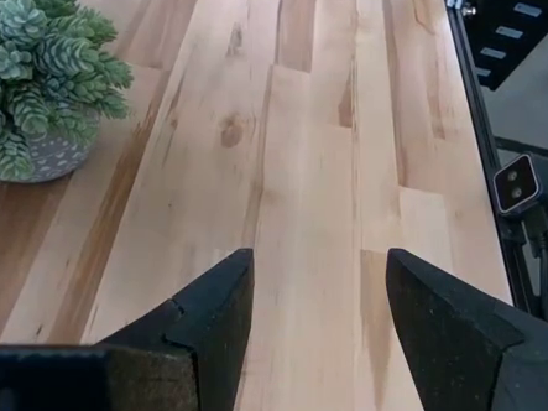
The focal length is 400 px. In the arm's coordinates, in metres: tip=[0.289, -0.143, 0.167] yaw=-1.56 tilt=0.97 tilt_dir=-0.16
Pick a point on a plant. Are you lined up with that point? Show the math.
Plant: pixel (5, 76)
Spot straight below the gripper: (241, 381)
Offset right in the picture ~ -0.141 m
Offset up in the picture ~ 0.115 m
Picture right, in the arm's axes = (cos(yaw), sin(yaw)) = (cos(-1.56), sin(-1.56)) = (0.011, -1.000)
Picture up, in the arm's axes = (-sin(yaw), cos(yaw)) = (1.000, 0.011)
Move = offset right * picture right + offset up * picture up = -0.141 * (0.011, -1.000) + 0.115 * (1.000, 0.011) = (0.113, 0.142) m
Target = tip + move = (0.289, -0.143) + (0.113, 0.142) = (0.402, -0.001) m
Length of the move = sqrt(0.113**2 + 0.142**2) = 0.181 m
Lined up (within 0.02 m)? 0.181 >= 0.02, so no
